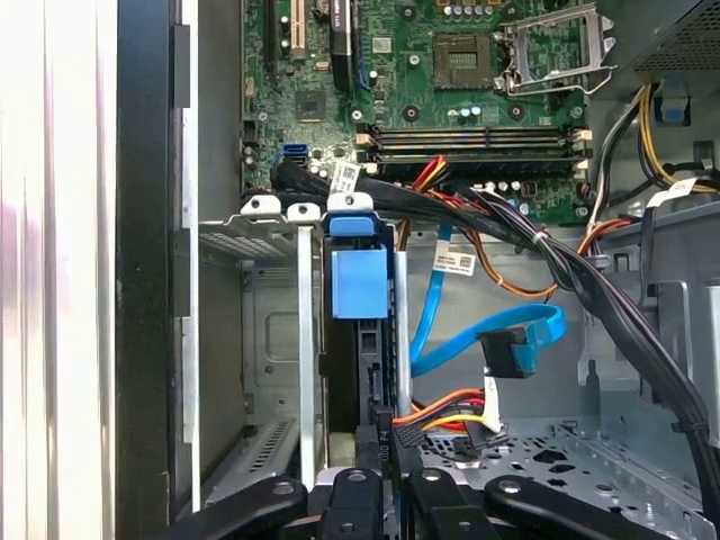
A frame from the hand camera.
Which is farther from the spot the photo was taken from, the point at (x=317, y=151) or the point at (x=335, y=209)? Answer in a sentence.
Given the point at (x=317, y=151) and the point at (x=335, y=209), the farther one from the lens is the point at (x=317, y=151).
Is the point at (x=142, y=370) less than 20 cm from the camera?
Yes.
How far would I have to move to get from the point at (x=142, y=370) to the point at (x=519, y=314) in a straight line? Answer in a sentence.
The vector from the point at (x=142, y=370) to the point at (x=519, y=314) has a length of 15.3 cm.
What's the z-distance of the point at (x=420, y=311) from the camera? Answer in a sentence.
The camera is separated from the point at (x=420, y=311) by 32.3 cm.
